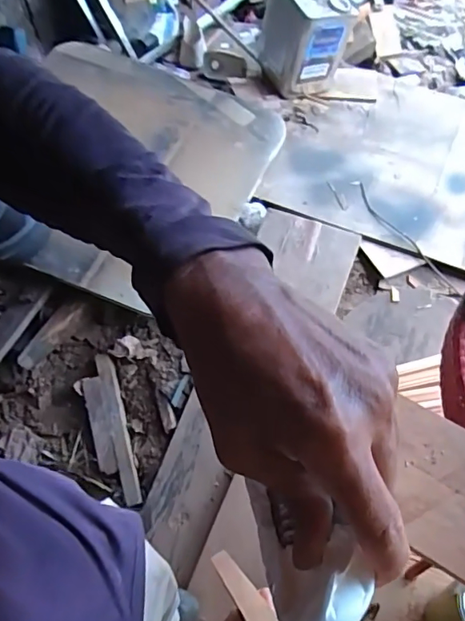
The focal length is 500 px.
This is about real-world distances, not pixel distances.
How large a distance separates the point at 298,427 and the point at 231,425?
1.40 inches

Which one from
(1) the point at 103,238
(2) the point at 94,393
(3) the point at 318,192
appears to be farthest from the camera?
(3) the point at 318,192

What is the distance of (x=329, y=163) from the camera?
179.5 cm

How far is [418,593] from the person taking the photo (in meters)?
1.001

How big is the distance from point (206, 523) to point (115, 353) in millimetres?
573

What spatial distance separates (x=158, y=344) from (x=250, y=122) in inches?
33.76

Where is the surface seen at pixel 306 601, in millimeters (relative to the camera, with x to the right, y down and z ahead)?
(34, 131, 203)

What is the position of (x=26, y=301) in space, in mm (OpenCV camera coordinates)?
(-591, -1, 1602)

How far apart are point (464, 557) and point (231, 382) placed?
37.5 centimetres

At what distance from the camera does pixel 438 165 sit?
6.229 feet

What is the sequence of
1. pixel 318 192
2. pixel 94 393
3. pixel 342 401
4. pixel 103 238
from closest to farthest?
1. pixel 342 401
2. pixel 103 238
3. pixel 94 393
4. pixel 318 192

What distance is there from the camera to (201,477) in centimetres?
131.6

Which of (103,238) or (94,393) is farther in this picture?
(94,393)

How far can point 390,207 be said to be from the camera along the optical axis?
1.650 meters

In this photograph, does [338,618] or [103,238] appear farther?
[103,238]

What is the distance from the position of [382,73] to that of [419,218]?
1036mm

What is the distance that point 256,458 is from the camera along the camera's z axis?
213 millimetres

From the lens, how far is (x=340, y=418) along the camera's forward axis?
0.182 meters

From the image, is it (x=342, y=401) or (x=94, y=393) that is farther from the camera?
(x=94, y=393)

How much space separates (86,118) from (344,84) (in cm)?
214.6

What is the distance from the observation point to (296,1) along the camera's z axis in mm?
1884

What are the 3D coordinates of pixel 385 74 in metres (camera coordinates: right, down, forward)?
(0.719, -1.031, 2.324)

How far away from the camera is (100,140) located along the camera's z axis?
0.293m
